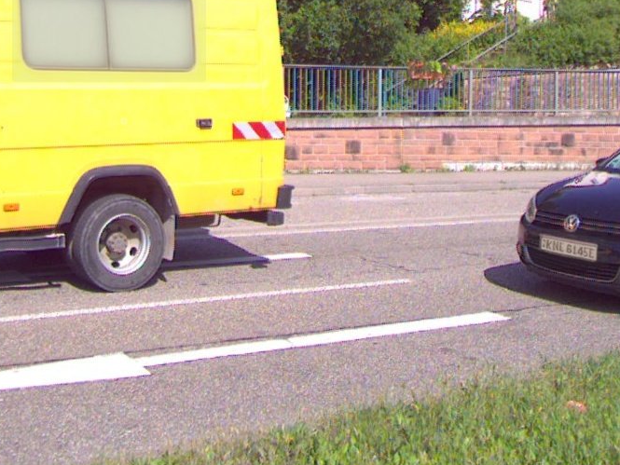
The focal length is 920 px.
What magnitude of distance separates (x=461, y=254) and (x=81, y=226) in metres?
3.86

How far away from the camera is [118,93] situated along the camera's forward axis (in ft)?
23.3

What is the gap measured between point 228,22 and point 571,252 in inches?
131

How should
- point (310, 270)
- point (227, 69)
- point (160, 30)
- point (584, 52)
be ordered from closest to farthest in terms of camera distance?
point (160, 30) → point (227, 69) → point (310, 270) → point (584, 52)

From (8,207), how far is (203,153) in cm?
169

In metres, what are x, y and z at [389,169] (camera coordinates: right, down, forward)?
(1.53, -1.21, 18.11)

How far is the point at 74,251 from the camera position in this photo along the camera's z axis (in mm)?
7074

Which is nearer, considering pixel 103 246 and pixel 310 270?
pixel 103 246

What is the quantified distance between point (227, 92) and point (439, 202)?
6.48 meters

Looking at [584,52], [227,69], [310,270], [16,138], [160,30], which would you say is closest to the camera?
[16,138]

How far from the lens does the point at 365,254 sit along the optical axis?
29.9ft

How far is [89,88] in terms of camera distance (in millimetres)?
6968

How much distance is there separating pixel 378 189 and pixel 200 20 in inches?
315

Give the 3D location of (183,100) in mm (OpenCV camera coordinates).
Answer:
(-1057, -1052, 7496)

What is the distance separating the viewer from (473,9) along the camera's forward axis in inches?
1324

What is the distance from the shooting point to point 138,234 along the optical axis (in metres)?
7.49

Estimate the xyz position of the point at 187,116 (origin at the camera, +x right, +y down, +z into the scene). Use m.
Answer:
(-1.02, -0.91, 7.51)

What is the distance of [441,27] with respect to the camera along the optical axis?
33.6m

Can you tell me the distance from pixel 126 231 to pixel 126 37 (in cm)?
151

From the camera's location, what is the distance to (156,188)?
7.80 meters

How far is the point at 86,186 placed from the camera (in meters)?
7.50

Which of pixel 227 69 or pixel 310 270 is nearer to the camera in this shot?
pixel 227 69

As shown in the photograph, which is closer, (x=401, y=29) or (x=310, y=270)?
(x=310, y=270)
